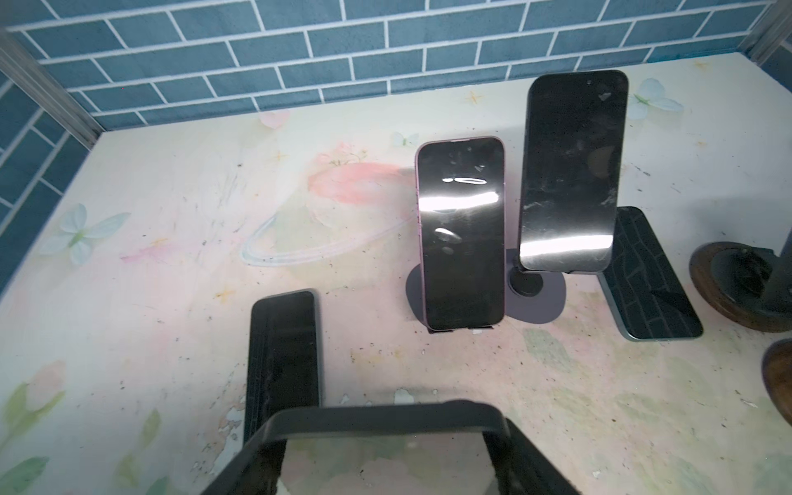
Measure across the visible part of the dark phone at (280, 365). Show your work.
Real size ≈ 7.4 cm
Endpoints: (248, 364), (319, 367)
Size in the image = sqrt((319 - 248)^2 + (367 - 364)^2) = 71 px
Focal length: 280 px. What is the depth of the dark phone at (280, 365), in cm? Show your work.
Depth = focal length * real size / size in the image = 280 * 7.4 / 71 = 29.2 cm
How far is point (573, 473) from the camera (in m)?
0.226
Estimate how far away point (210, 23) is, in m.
0.421
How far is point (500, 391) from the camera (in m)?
0.257
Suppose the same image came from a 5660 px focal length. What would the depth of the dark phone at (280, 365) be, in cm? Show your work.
Depth = focal length * real size / size in the image = 5660 * 7.4 / 71 = 589.9 cm
